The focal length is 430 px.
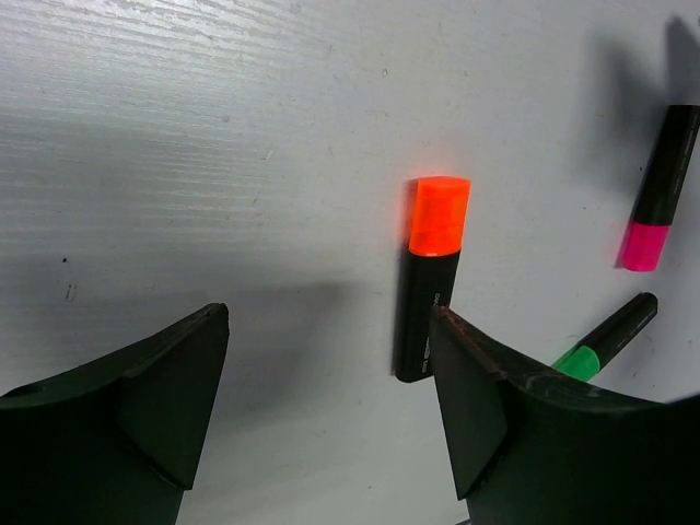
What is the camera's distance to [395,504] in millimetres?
276

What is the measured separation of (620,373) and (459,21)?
0.327 meters

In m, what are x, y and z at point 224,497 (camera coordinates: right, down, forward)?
(-0.057, 0.112, 0.207)

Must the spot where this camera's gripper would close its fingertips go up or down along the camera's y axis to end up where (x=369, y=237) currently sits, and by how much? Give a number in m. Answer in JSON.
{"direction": "up", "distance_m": 0.029}

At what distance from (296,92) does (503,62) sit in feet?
0.327

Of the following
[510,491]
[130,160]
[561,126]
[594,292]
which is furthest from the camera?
[594,292]

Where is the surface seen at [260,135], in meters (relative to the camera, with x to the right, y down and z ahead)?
(-0.029, -0.047, 0.153)

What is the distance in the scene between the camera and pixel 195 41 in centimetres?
13.3

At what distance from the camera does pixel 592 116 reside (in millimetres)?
229

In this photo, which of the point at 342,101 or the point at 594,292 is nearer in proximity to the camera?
the point at 342,101

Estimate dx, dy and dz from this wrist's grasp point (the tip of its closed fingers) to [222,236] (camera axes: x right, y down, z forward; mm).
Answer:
(-39, -28, 11)

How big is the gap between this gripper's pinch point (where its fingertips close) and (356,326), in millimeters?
59

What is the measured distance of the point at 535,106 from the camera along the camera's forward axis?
208mm

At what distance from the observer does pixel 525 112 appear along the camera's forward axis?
0.207 metres

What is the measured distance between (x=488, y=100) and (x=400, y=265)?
0.279 feet

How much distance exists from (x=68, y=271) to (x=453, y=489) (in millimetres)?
283

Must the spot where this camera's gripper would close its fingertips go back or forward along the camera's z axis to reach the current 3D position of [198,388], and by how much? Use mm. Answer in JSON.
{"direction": "back", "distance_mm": 29}

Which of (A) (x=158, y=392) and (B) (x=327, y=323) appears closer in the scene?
(A) (x=158, y=392)

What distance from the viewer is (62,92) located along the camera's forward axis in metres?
0.123

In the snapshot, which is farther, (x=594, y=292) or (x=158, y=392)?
(x=594, y=292)

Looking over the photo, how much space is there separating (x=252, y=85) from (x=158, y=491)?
0.124m

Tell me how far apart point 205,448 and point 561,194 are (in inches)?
8.97

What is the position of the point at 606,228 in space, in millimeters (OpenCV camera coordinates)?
(170, -25, 273)

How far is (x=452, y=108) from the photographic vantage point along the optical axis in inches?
7.34

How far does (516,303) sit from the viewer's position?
25.8 centimetres

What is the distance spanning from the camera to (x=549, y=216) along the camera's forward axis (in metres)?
0.243

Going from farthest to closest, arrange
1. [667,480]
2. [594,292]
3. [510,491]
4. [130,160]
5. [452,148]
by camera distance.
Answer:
[594,292] > [452,148] > [130,160] > [510,491] > [667,480]
